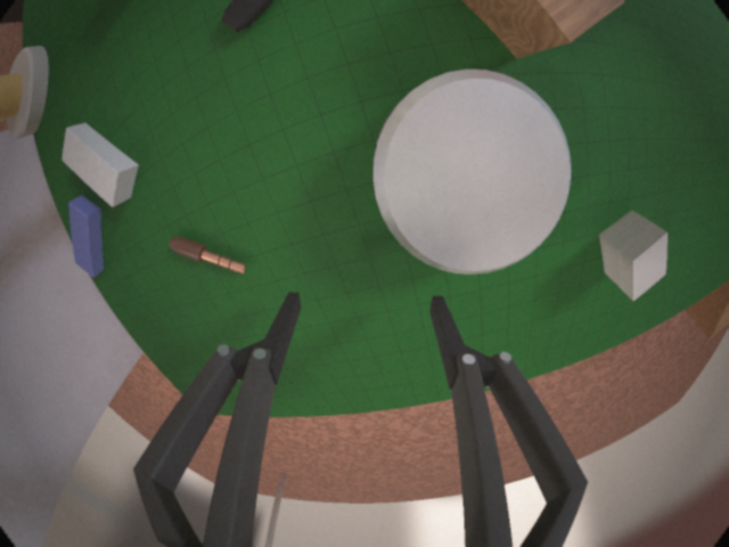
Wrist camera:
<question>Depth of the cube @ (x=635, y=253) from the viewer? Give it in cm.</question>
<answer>Roughly 10.3 centimeters.</answer>
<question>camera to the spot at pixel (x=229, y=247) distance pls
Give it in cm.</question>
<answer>Roughly 15.1 centimeters.</answer>
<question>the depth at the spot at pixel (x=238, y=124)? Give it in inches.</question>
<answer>Roughly 4.5 inches.</answer>
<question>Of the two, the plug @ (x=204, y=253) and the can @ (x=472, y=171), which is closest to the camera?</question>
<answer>The can.</answer>
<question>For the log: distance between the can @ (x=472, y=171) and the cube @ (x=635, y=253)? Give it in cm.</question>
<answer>Roughly 11.9 centimeters.</answer>
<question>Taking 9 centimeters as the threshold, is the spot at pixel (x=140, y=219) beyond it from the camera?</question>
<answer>Yes.</answer>
